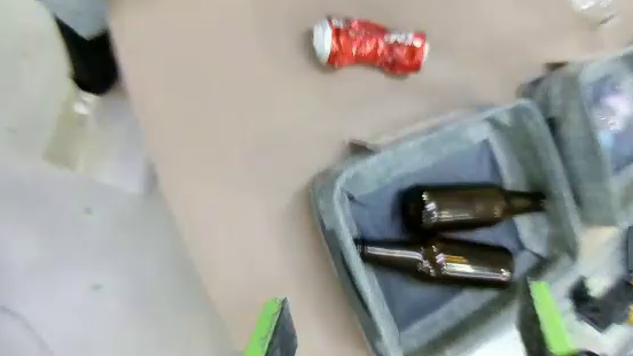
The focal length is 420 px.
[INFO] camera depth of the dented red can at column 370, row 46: 44.0cm
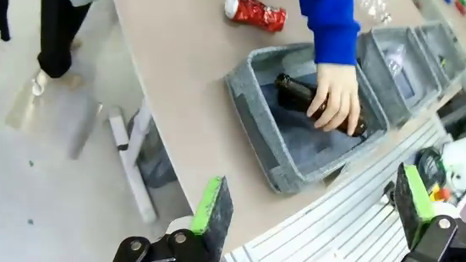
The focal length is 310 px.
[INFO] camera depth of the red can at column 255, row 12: 60.2cm
